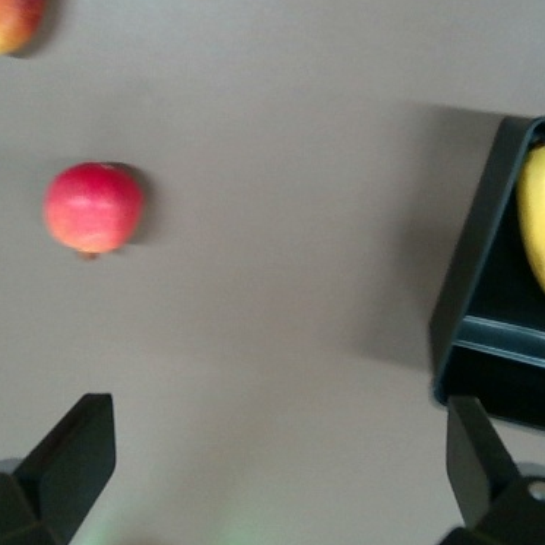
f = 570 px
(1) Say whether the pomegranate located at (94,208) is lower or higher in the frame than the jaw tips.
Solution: Higher
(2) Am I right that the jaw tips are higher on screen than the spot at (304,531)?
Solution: Yes
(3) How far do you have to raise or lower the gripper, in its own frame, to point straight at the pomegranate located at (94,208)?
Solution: 1.5 inches up
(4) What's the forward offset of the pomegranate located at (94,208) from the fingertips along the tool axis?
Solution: 12.0 inches
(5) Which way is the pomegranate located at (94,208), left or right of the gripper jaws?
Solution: Left
